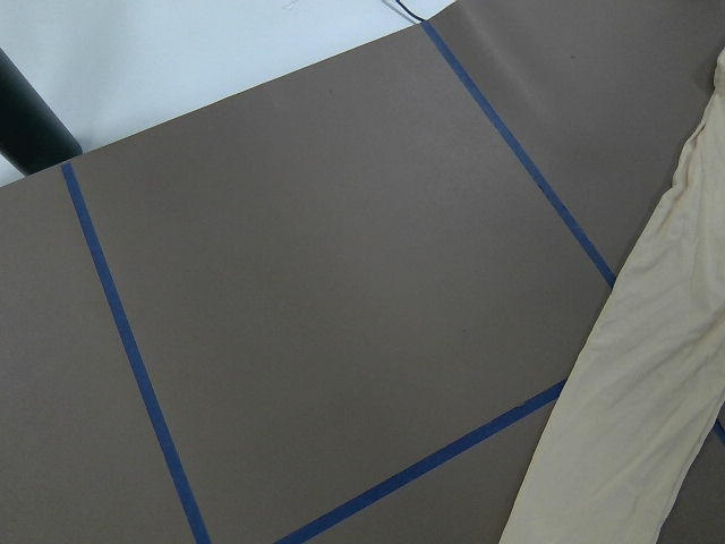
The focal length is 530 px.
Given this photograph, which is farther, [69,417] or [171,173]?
[171,173]

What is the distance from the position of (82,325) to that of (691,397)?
51.8 cm

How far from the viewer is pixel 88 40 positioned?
0.694 meters

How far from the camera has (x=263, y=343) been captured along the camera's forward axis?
0.449 meters

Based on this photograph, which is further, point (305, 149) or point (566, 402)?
point (305, 149)

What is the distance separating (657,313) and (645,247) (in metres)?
0.063

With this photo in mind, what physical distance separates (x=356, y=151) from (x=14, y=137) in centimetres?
36.2

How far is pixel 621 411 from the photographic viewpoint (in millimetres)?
432

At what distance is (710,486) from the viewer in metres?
0.414

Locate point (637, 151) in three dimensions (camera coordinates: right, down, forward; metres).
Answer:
(0.274, -0.124, 0.527)

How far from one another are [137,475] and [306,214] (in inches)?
10.21

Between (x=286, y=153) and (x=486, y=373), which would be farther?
(x=286, y=153)

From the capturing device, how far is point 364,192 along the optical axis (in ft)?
1.652

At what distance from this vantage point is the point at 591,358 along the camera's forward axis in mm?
448

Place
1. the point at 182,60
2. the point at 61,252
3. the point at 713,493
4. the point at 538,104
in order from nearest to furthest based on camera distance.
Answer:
1. the point at 713,493
2. the point at 61,252
3. the point at 538,104
4. the point at 182,60

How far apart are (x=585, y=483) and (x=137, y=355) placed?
0.377 metres

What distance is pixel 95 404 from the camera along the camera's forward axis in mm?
429

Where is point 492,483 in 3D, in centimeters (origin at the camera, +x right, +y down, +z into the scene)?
(10.1, 16.3, 41.3)

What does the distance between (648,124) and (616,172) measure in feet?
0.240

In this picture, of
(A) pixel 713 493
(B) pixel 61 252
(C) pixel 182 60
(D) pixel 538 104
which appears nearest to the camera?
(A) pixel 713 493

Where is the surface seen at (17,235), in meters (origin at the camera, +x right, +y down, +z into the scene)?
(-0.316, -0.037, 0.481)

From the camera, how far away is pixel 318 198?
1.641ft

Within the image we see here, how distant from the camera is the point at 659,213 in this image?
1.633 ft
